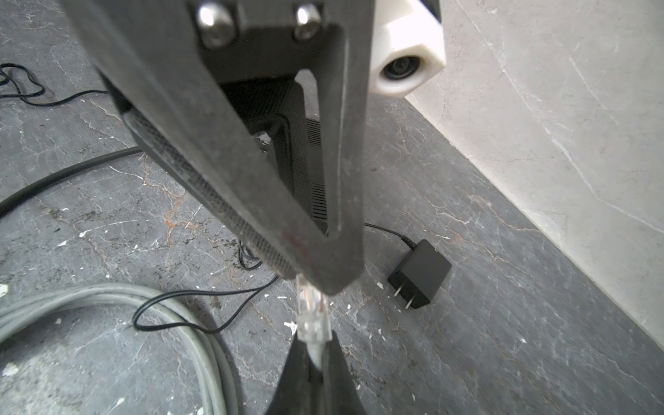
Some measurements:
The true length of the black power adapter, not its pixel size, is 0.054 m.
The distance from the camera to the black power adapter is 0.209 m.
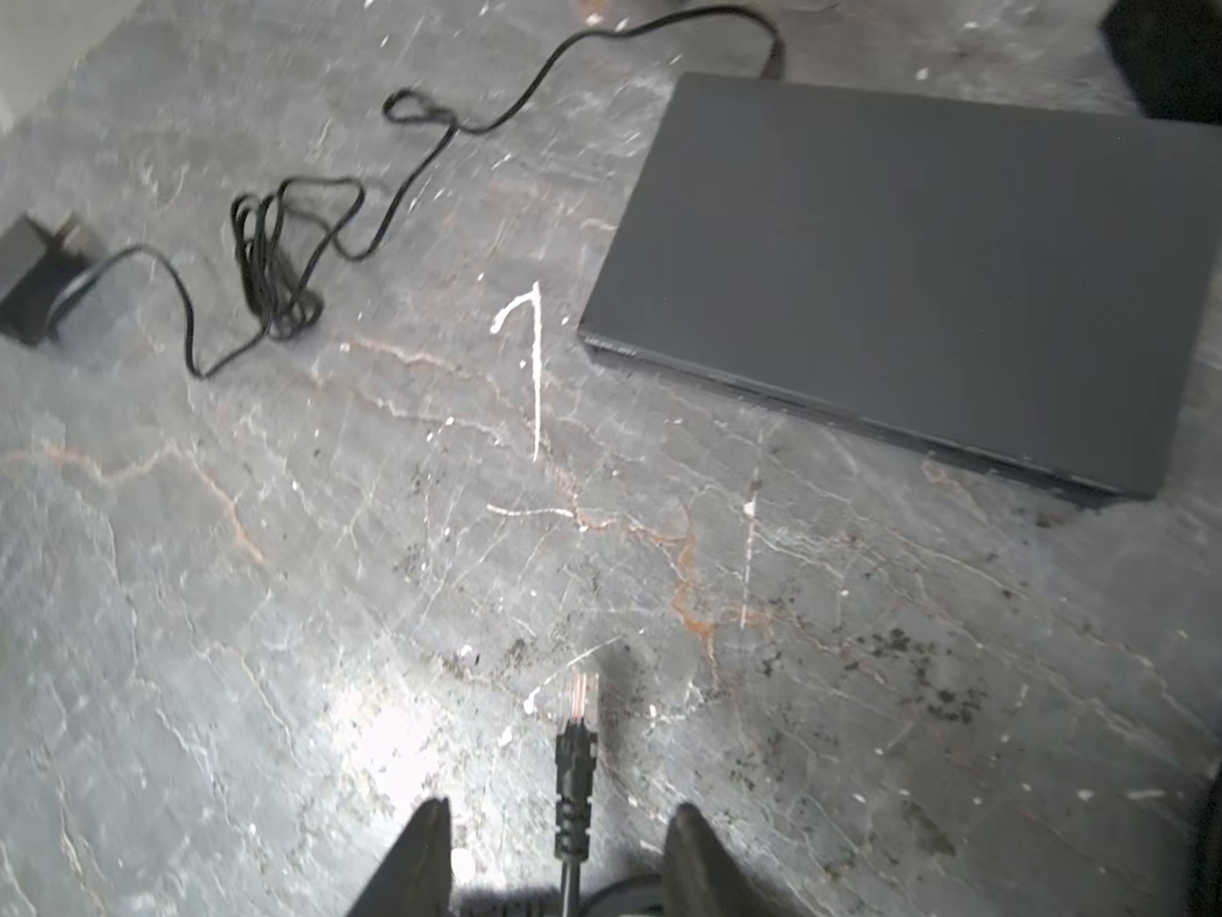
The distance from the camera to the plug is 0.183 m.
